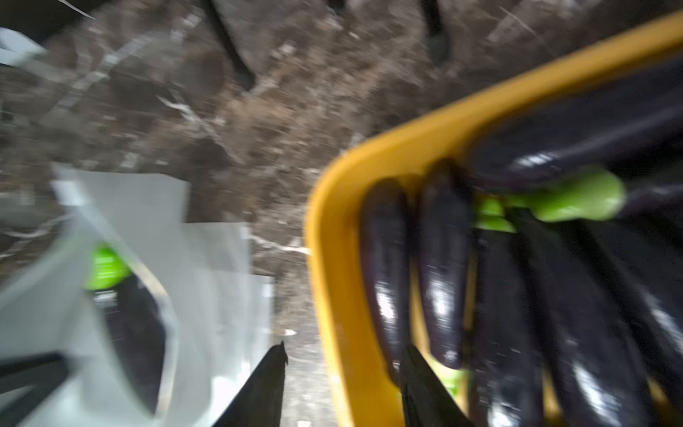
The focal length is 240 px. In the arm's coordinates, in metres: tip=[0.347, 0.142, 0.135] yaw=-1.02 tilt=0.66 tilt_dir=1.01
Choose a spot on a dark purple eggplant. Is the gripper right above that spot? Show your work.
Dark purple eggplant: at (446, 212)
Going straight down, the gripper lands at: (375, 310)
Gap right in the image ≈ 0.047 m
Gap up in the image ≈ 0.061 m
Image right, in the arm's axes = (cos(yaw), sin(yaw)) = (cos(-1.02), sin(-1.02)) = (0.523, -0.852)
Image up, in the arm's axes = (-sin(yaw), cos(yaw)) = (0.852, 0.523)
Move = gap right · image right + gap up · image up = 0.047 · (0.523, -0.852) + 0.061 · (0.852, 0.523) = (0.077, -0.008) m
New position = tip + move = (0.347, 0.142) + (0.077, -0.008) = (0.424, 0.134) m
Distance to move = √(0.077² + (-0.008)²) = 0.077 m
Lined up (within 0.02 m)? 0.077 ≥ 0.02, so no
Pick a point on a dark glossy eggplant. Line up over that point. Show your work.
Dark glossy eggplant: at (506, 383)
Going straight down, the gripper lands at: (375, 310)
Gap right in the image ≈ 0.077 m
Gap up in the image ≈ -0.035 m
Image right, in the arm's axes = (cos(yaw), sin(yaw)) = (cos(-1.02), sin(-1.02)) = (0.523, -0.852)
Image up, in the arm's axes = (-sin(yaw), cos(yaw)) = (0.852, 0.523)
Move = gap right · image right + gap up · image up = 0.077 · (0.523, -0.852) + (-0.035) · (0.852, 0.523) = (0.010, -0.084) m
New position = tip + move = (0.347, 0.142) + (0.010, -0.084) = (0.357, 0.058) m
Distance to move = √(0.010² + (-0.084)²) = 0.085 m
Lined up to begin with (within 0.02 m)? 0.085 ≥ 0.02, so no
